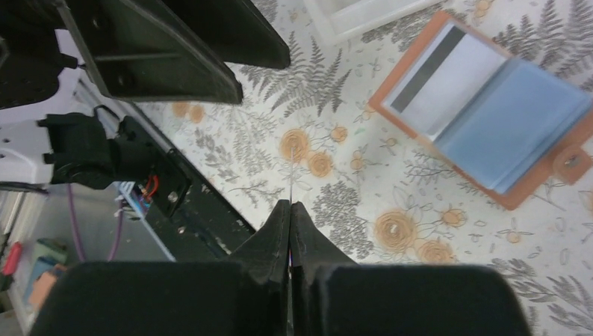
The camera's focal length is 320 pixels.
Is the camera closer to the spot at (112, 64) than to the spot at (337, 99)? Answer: yes
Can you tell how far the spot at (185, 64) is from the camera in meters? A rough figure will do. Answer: 0.16 meters
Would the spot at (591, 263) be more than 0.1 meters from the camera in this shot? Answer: yes
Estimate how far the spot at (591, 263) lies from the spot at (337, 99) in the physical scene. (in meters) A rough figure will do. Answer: 0.26 meters
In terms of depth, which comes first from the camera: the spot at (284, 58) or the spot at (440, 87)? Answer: the spot at (284, 58)
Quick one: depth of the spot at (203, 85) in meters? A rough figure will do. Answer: 0.16 meters
